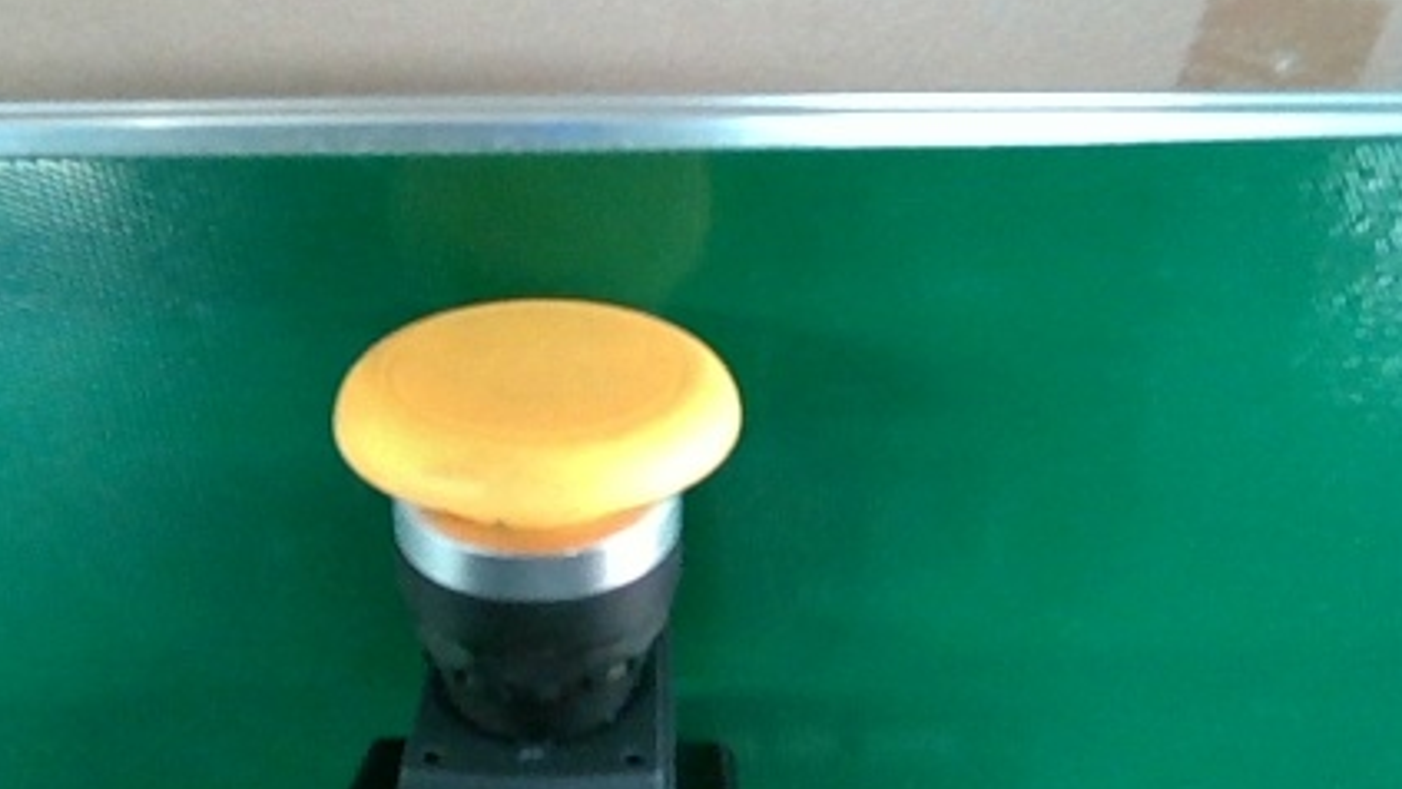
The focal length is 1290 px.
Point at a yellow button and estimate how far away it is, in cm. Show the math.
Position in the image: (548, 419)
Edge pixels: (336, 421), (737, 421)
Size in the image = 737 - 336 = 401 px
Physical size ≈ 3.9 cm
Depth = focal length × physical size / size in the image = 1290 × 3.9 / 401 = 12.5 cm
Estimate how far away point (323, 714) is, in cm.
16.0
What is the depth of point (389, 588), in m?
0.152
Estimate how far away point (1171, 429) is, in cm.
15.2
